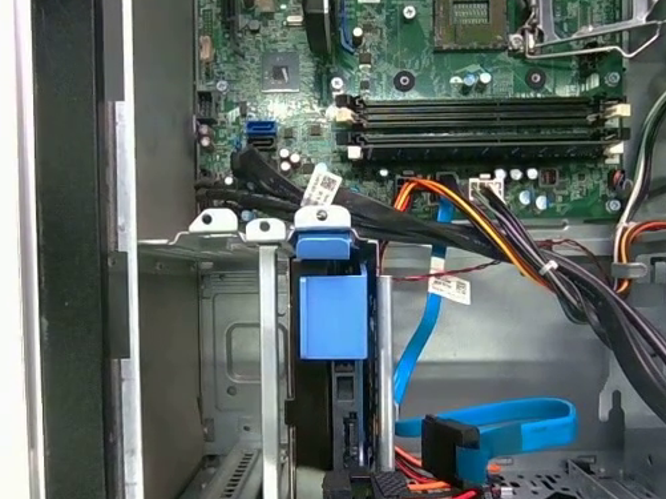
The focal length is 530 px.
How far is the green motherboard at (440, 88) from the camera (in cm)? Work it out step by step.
True size ≈ 24.5 cm
Opposite edges: (198, 78), (623, 96)
Size in the image = √((623 - 198)² + (96 - 78)²) = 425 px
Depth = focal length · true size / size in the image = 530 · 24.5 / 425 = 30.6 cm
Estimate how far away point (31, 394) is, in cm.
33.2
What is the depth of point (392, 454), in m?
0.179
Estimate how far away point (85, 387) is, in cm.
15.2
